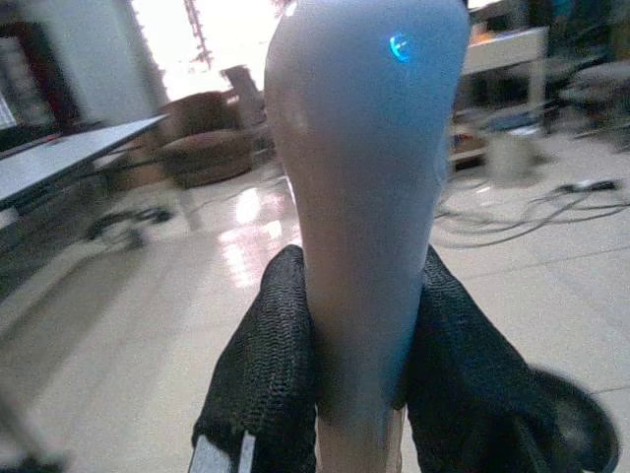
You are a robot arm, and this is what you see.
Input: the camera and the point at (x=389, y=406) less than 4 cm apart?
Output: no
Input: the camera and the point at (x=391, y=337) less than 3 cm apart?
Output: no
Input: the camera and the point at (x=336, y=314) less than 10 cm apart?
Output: yes
